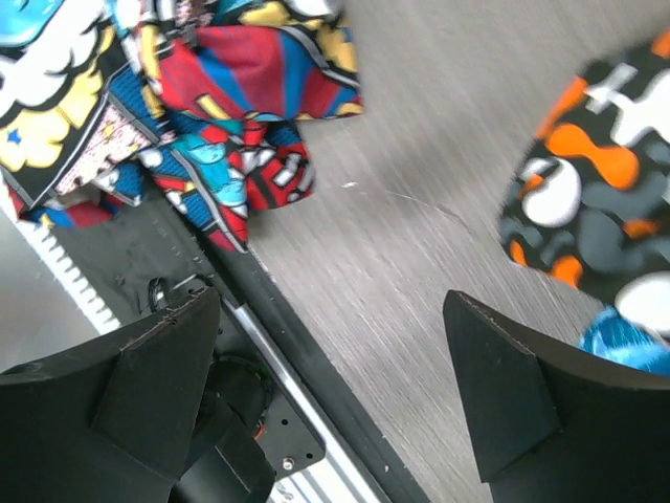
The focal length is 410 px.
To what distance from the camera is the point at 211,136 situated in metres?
0.28

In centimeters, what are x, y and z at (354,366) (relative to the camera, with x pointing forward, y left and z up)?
(35.3, -1.5, -9.9)

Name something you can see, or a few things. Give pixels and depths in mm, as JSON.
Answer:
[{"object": "shorts", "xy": [188, 105], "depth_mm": 253}]

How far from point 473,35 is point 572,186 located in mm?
124

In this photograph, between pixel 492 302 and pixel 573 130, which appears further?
pixel 492 302

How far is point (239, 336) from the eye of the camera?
1.145ft

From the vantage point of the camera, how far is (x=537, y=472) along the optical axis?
8.1 centimetres

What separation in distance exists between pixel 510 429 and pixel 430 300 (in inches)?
9.56

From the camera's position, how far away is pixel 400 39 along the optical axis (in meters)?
0.29

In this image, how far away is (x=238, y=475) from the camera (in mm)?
237

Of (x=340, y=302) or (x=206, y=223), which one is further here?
(x=340, y=302)

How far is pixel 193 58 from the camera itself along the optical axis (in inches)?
9.28

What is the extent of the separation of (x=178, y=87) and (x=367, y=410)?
0.29 metres

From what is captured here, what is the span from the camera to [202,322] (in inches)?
5.20

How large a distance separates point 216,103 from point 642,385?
25.0 centimetres

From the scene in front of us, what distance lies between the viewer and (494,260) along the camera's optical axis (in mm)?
320

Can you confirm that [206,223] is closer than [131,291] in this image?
Yes

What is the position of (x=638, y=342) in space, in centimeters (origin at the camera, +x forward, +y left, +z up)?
(32.0, -23.8, -7.2)
